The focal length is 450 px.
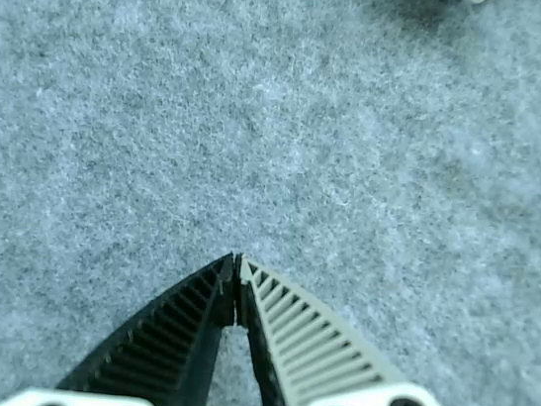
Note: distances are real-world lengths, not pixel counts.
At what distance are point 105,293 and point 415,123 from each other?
10.4cm

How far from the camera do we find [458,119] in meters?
0.13

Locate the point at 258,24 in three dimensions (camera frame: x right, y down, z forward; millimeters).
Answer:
(-4, -54, 135)

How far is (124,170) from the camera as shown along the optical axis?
5.19 inches

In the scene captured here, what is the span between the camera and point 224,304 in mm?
114

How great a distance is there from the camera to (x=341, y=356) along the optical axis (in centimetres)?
8.8

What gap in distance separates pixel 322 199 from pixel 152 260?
0.05 metres

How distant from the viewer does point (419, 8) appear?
0.14 m

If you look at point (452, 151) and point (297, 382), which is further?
point (452, 151)

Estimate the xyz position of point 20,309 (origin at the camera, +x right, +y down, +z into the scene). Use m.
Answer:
(-0.073, 0.031, 0.129)

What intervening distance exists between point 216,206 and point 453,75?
80 millimetres

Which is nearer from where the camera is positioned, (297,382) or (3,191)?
(297,382)

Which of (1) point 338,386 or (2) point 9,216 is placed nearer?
(1) point 338,386

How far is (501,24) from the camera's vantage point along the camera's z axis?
135mm

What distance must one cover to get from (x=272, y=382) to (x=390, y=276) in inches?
2.33

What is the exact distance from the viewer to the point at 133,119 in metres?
0.13

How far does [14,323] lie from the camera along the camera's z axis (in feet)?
0.42

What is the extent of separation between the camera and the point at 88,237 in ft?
0.43

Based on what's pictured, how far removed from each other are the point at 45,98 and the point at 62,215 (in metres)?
0.04

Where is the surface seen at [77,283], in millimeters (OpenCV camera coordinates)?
(-57, 24, 130)

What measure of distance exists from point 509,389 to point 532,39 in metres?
0.10
